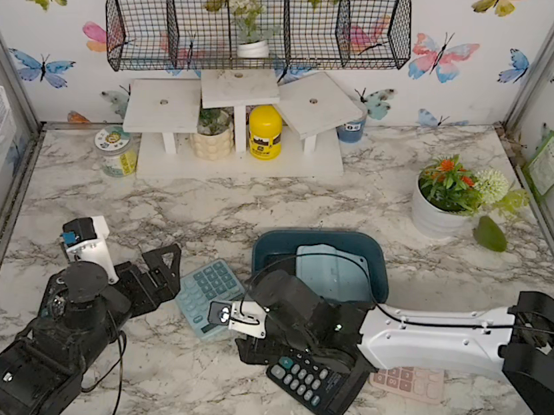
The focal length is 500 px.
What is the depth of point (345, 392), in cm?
80.8
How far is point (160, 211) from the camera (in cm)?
107.7
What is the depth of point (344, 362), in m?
0.615
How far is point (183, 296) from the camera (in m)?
0.932
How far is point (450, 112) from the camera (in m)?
1.229
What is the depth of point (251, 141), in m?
1.120
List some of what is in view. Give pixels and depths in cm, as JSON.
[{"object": "sunflower seed can", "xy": [120, 149], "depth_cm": 108.0}, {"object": "blue can", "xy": [351, 132], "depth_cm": 117.4}, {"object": "yellow plastic jar", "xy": [265, 120], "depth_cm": 107.7}, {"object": "cream bumpy plant pot", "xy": [215, 133], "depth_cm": 113.0}, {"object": "white wooden riser shelf", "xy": [256, 125], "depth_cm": 108.7}]
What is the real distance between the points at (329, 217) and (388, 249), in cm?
13.7
